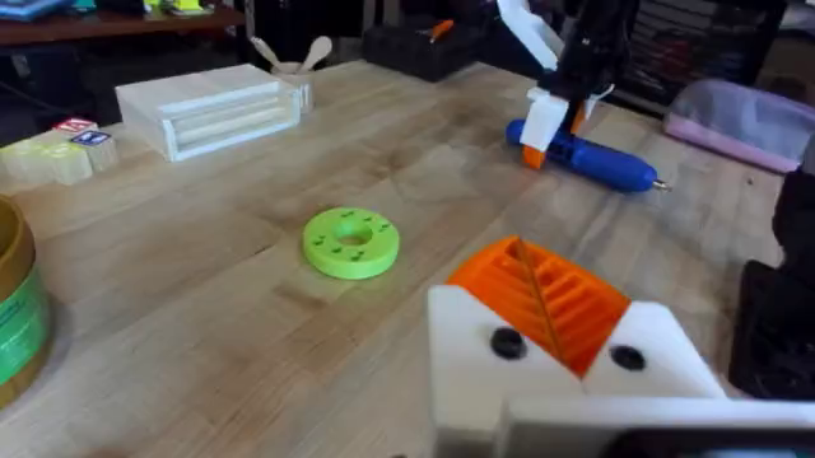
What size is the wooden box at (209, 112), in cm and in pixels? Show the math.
Real size ≈ 21.1 cm
Edge pixels: (127, 127), (297, 98)
Apparent size = sqrt((297 - 127)^2 + (127 - 98)^2) = 172 px
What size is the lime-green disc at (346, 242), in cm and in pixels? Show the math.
Real size ≈ 8.6 cm
Edge pixels: (304, 237), (397, 249)
Apparent size = sqrt((397 - 304)^2 + (249 - 237)^2) = 94 px
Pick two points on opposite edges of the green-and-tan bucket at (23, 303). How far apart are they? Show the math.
Real size ≈ 10.8 cm
Edge pixels: (24, 220), (24, 389)
Apparent size = 389 - 220 = 169 px
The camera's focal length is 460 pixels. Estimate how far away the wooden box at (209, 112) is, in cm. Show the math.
Distance from the camera = focal length * real size / apparent size = 460 * 21.1 / 172 = 56.4 cm
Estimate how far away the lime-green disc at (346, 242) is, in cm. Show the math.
Distance from the camera = focal length * real size / apparent size = 460 * 8.6 / 94 = 42.1 cm
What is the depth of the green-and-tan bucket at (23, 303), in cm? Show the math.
Distance from the camera = focal length * real size / apparent size = 460 * 10.8 / 169 = 29.4 cm
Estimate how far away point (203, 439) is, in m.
0.285
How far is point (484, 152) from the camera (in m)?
0.660
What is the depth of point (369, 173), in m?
0.573
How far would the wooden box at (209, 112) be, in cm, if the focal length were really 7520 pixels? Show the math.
Distance from the camera = focal length * real size / apparent size = 7520 * 21.1 / 172 = 922.5 cm
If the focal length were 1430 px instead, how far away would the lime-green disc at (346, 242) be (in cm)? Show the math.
Distance from the camera = focal length * real size / apparent size = 1430 * 8.6 / 94 = 130.8 cm
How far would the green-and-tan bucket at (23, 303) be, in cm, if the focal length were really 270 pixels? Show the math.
Distance from the camera = focal length * real size / apparent size = 270 * 10.8 / 169 = 17.3 cm
